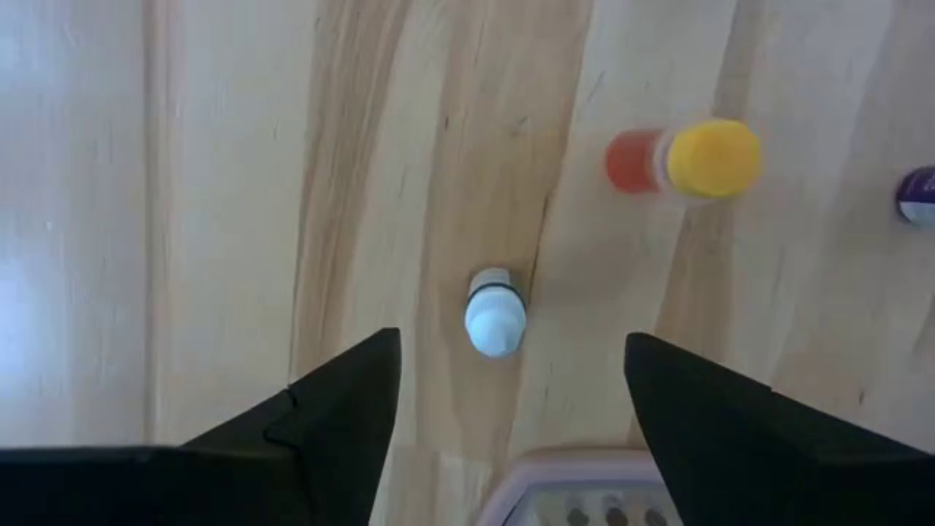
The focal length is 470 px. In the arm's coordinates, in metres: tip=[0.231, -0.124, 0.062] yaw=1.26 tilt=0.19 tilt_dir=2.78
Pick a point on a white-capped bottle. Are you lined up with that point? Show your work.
White-capped bottle: at (495, 310)
Where the gripper would land: (509, 330)
Error right in the image ≈ -0.003 m
Error up in the image ≈ 0.004 m
Image right, in the arm's axes = (cos(yaw), sin(yaw)) = (cos(1.26), sin(1.26)) = (0.306, 0.952)
Image up, in the arm's axes = (-sin(yaw), cos(yaw)) = (-0.952, 0.306)
Move = error right × image right + error up × image up = -0.003 × (0.306, 0.952) + 0.004 × (-0.952, 0.306) = (-0.005, -0.002) m
Target = tip + move = (0.231, -0.124) + (-0.005, -0.002) = (0.226, -0.126) m
Length of the move = √((-0.005)² + (-0.002)²) = 0.005 m
Lined up (within 0.02 m)? 0.005 < 0.02, so yes
